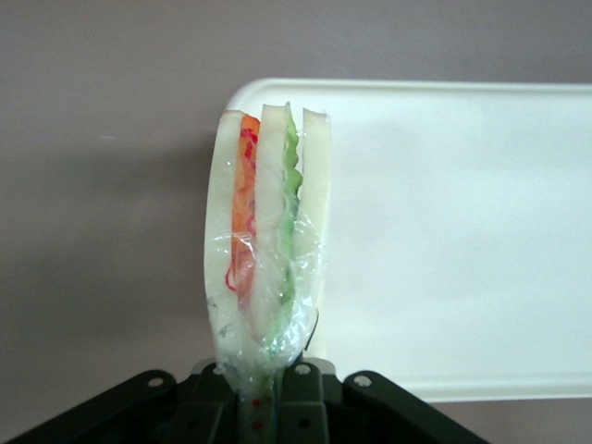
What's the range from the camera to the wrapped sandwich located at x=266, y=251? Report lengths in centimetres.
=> 11.7
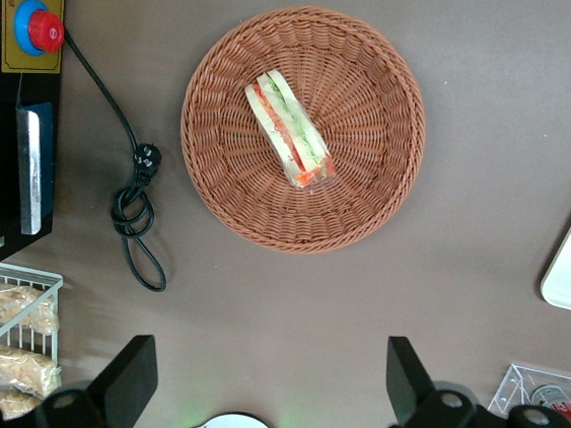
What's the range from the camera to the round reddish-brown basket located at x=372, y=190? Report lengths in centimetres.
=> 51.6
